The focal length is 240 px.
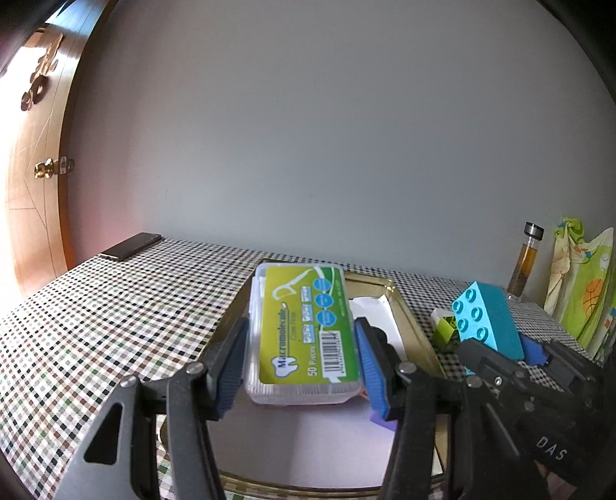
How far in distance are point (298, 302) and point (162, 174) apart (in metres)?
0.554

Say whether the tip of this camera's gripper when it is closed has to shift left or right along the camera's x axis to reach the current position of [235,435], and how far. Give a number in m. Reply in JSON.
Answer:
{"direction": "left", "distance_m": 0.047}

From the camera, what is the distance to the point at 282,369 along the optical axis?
0.301ft

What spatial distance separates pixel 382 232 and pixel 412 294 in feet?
0.514

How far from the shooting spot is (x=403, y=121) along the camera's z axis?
1.336 ft

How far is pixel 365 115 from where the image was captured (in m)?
0.412

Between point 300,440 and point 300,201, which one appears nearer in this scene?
point 300,440

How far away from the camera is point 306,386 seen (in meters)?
0.088

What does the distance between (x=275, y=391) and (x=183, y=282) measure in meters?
0.304

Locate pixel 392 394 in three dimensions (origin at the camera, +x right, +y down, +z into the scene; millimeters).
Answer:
(31, 44, 66)

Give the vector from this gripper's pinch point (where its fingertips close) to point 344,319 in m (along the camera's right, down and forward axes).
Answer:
(0.021, -0.007, -0.020)

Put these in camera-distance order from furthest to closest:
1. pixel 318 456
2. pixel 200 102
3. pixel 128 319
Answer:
pixel 200 102
pixel 128 319
pixel 318 456

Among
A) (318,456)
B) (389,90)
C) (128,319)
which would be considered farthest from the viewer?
(389,90)

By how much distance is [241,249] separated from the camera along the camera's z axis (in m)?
0.507

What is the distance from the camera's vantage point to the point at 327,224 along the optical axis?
50.2 centimetres

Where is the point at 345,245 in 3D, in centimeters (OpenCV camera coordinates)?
(9.8, -3.8, 51.6)

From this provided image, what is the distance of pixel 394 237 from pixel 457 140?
0.295 m

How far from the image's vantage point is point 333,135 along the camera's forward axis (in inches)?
17.09

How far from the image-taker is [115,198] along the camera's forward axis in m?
0.504

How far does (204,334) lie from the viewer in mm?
239

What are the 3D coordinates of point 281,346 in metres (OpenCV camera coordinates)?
(-0.009, 0.037, 0.098)

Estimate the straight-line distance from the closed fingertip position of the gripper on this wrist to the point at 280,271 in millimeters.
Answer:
32

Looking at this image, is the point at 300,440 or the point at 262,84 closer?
the point at 300,440

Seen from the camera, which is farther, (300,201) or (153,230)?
(153,230)

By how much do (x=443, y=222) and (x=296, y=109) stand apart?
1.370 feet

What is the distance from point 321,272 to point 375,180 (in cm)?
40.3

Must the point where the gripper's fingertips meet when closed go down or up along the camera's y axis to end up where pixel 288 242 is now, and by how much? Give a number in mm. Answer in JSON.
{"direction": "up", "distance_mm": 80}
